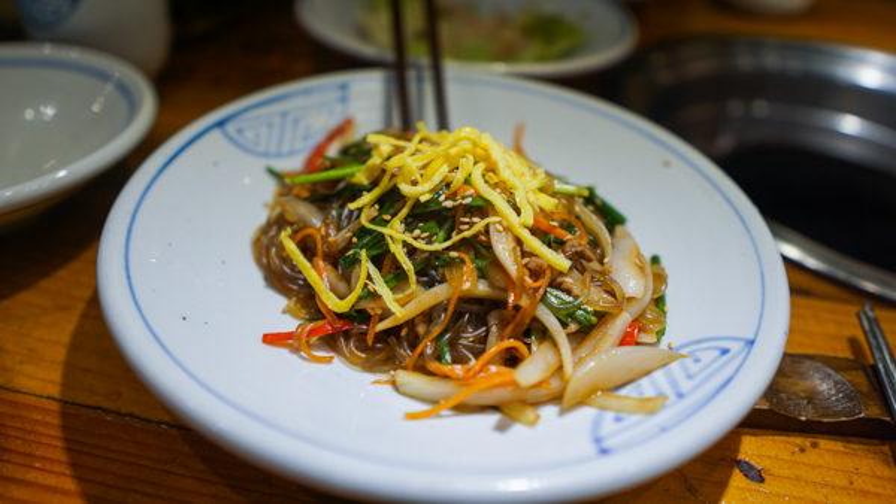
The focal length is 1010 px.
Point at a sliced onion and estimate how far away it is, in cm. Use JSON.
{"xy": [478, 398], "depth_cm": 31.2}
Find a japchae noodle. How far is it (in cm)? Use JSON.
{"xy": [463, 275], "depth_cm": 34.2}
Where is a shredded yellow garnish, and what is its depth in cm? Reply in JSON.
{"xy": [439, 179], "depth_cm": 35.3}
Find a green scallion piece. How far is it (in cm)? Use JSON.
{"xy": [318, 175], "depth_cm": 38.7}
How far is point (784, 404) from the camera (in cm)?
33.9
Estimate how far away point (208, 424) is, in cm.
27.5
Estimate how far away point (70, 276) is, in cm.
39.3
